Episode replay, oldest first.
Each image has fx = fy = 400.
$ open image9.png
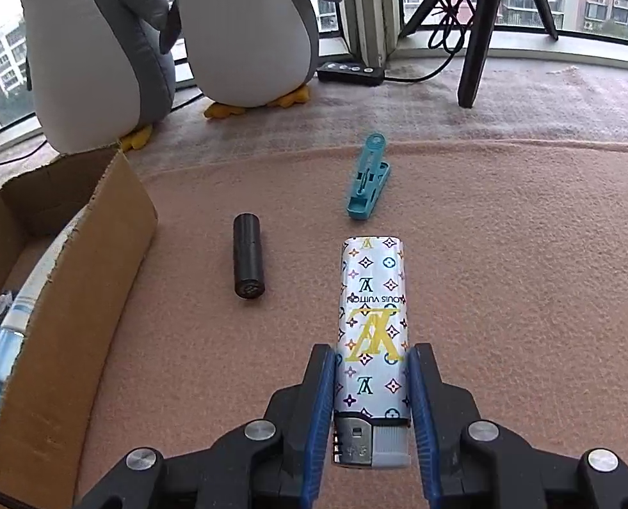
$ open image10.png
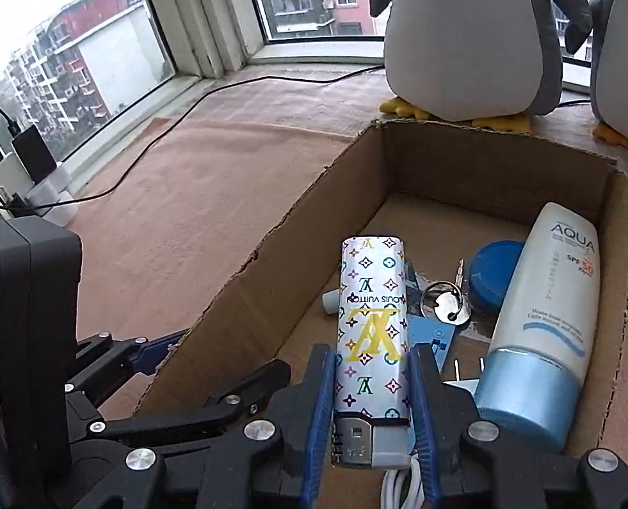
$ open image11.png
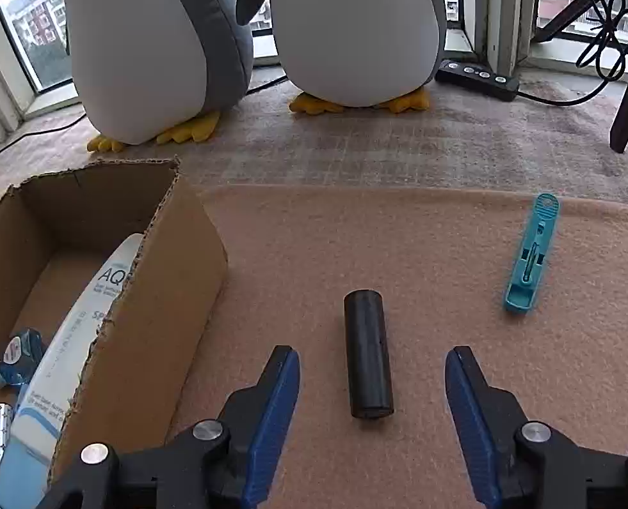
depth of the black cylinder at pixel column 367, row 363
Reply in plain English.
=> Depth: 14.5 cm.
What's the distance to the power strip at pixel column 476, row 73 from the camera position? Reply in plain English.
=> Roughly 27.4 cm from the viewpoint.
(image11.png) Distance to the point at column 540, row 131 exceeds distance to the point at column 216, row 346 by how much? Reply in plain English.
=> That's about 5.2 cm.
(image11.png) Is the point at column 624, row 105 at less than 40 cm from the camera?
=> Yes.
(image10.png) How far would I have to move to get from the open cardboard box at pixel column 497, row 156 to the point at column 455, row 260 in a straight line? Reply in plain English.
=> Close to 7.2 cm.
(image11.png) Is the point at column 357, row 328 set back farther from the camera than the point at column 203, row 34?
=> No.
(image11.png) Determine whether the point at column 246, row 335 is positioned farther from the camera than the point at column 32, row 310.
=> No.
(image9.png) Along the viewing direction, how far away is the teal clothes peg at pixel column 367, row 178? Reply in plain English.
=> It's 23.3 cm away.
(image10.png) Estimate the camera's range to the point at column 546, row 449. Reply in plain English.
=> Close to 11.5 cm.
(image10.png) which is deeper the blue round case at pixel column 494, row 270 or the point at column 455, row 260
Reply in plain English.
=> It would be the point at column 455, row 260.
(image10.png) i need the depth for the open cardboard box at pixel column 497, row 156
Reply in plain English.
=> The camera is 22.1 cm from the open cardboard box at pixel column 497, row 156.
